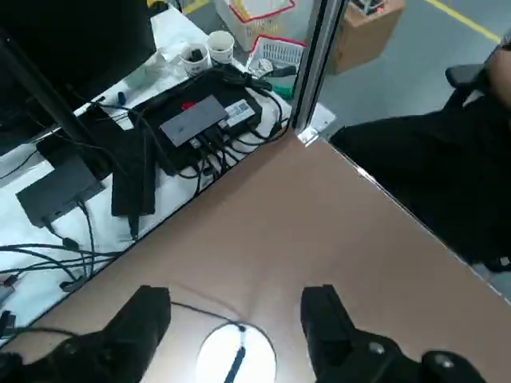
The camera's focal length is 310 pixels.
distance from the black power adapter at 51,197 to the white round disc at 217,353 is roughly 45.3 centimetres
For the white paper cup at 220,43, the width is 6.3 centimetres.
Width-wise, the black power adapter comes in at 8.7 centimetres.
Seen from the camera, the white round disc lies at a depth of 54.8 centimetres.
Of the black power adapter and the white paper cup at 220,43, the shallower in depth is the black power adapter.
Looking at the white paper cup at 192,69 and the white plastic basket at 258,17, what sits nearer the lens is the white paper cup.
